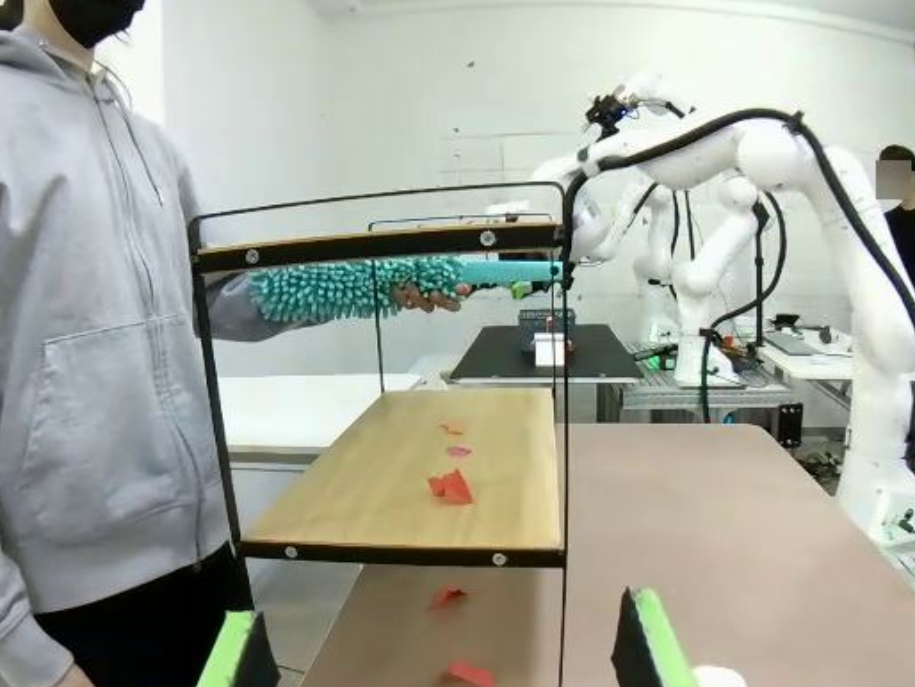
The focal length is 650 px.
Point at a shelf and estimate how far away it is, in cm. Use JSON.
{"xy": [394, 504], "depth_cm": 43.4}
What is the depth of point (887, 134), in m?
2.800
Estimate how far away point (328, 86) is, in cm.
331.8
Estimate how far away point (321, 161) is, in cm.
326.1
